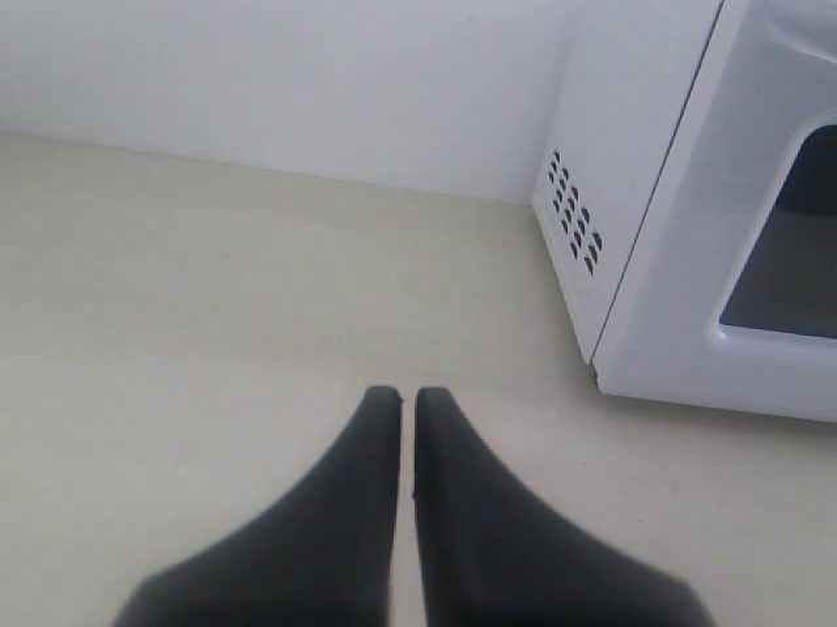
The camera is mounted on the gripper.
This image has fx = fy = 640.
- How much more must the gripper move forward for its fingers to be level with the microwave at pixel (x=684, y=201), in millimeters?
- roughly 223 mm
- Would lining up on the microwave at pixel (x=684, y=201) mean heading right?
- yes
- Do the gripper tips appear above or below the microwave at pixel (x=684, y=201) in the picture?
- below
